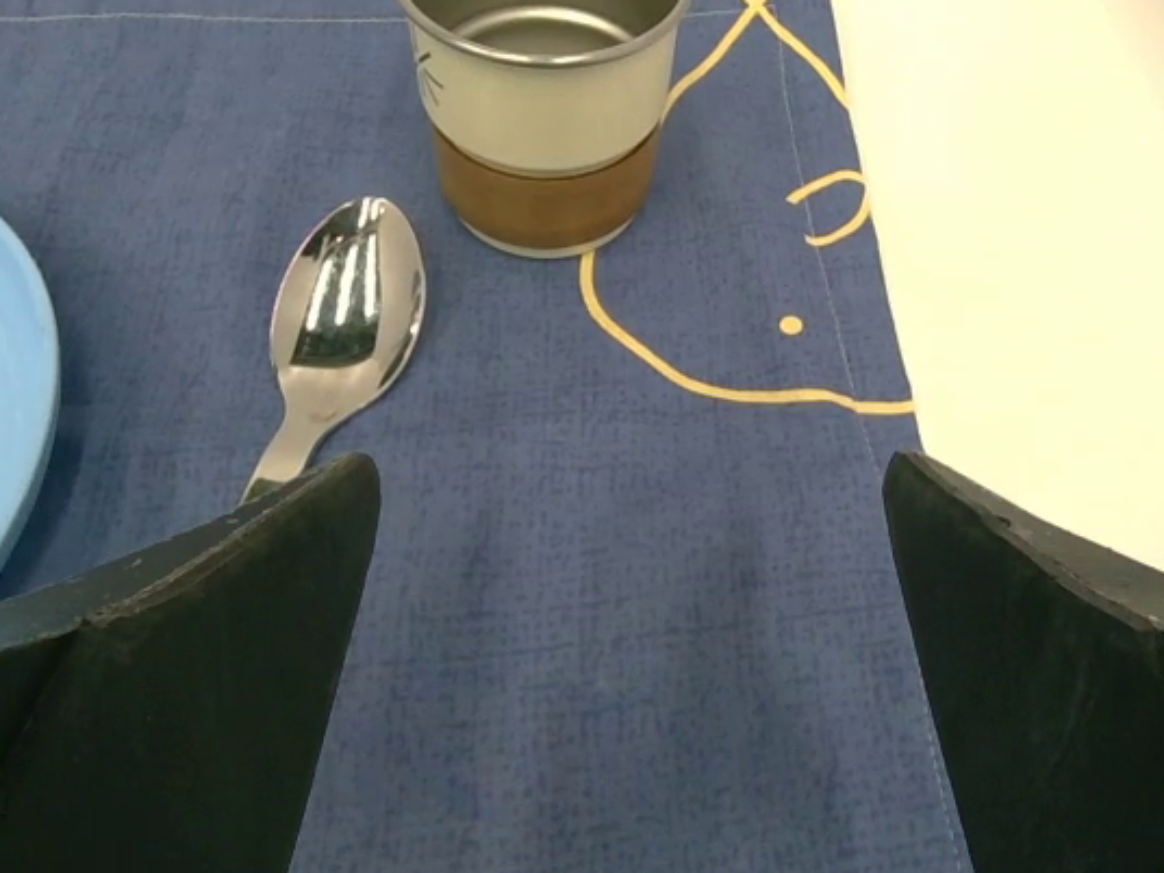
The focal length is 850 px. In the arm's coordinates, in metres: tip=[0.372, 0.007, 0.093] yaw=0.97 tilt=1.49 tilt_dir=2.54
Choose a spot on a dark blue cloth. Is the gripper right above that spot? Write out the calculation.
Dark blue cloth: pixel (633, 656)
Spot straight below the gripper: (611, 614)
Error right in the picture: about 0.005 m
Error up in the picture: about -0.010 m
Picture right, in the arm's axes = (cos(yaw), sin(yaw)) = (cos(0.97), sin(0.97)) = (0.565, 0.825)
Picture up, in the arm's axes = (-sin(yaw), cos(yaw)) = (-0.825, 0.565)
Move = error right * picture right + error up * picture up = 0.005 * (0.565, 0.825) + (-0.010) * (-0.825, 0.565) = (0.011, -0.002) m
Target = tip + move = (0.372, 0.007) + (0.011, -0.002) = (0.383, 0.005) m
Length of the move = sqrt(0.011^2 + (-0.002)^2) = 0.011 m
Lined up (within 0.02 m)? 0.011 < 0.02, so yes
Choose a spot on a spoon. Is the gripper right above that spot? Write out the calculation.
Spoon: pixel (352, 298)
Spot straight below the gripper: (611, 614)
Error right in the picture: about -0.073 m
Error up in the picture: about 0.077 m
Picture right, in the arm's axes = (cos(yaw), sin(yaw)) = (cos(0.97), sin(0.97)) = (0.565, 0.825)
Picture up, in the arm's axes = (-sin(yaw), cos(yaw)) = (-0.825, 0.565)
Move = error right * picture right + error up * picture up = -0.073 * (0.565, 0.825) + 0.077 * (-0.825, 0.565) = (-0.105, -0.017) m
Target = tip + move = (0.372, 0.007) + (-0.105, -0.017) = (0.267, -0.010) m
Length of the move = sqrt((-0.105)^2 + (-0.017)^2) = 0.106 m
Lined up (within 0.02 m)? 0.106 >= 0.02, so no
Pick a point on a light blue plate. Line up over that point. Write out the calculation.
Light blue plate: pixel (9, 348)
Spot straight below the gripper: (611, 614)
Error right in the picture: about -0.166 m
Error up in the picture: about 0.065 m
Picture right, in the arm's axes = (cos(yaw), sin(yaw)) = (cos(0.97), sin(0.97)) = (0.565, 0.825)
Picture up, in the arm's axes = (-sin(yaw), cos(yaw)) = (-0.825, 0.565)
Move = error right * picture right + error up * picture up = -0.166 * (0.565, 0.825) + 0.065 * (-0.825, 0.565) = (-0.147, -0.100) m
Target = tip + move = (0.372, 0.007) + (-0.147, -0.100) = (0.225, -0.093) m
Length of the move = sqrt((-0.147)^2 + (-0.100)^2) = 0.178 m
Lined up before the move (within 0.02 m)? 0.178 >= 0.02, so no
